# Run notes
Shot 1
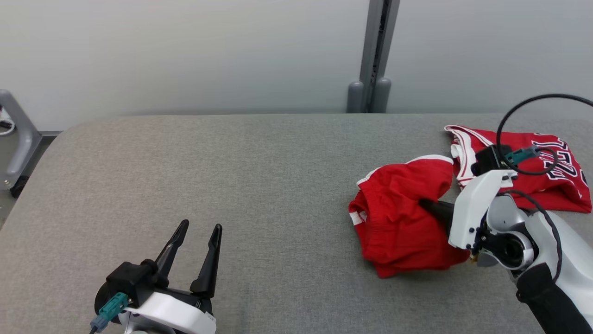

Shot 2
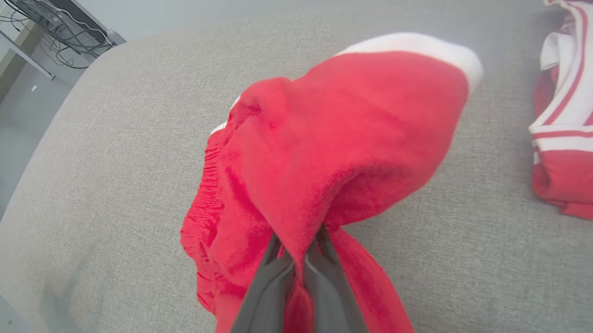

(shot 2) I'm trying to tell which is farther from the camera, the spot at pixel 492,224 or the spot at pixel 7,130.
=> spot at pixel 7,130
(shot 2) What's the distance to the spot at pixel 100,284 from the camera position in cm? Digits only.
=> 27.2
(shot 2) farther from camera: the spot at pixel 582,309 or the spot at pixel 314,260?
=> spot at pixel 582,309
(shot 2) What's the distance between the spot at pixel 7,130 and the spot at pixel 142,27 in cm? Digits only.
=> 141.2
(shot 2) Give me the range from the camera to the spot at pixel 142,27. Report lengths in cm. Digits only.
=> 89.0
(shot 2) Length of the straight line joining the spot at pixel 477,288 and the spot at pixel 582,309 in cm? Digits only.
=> 5.1
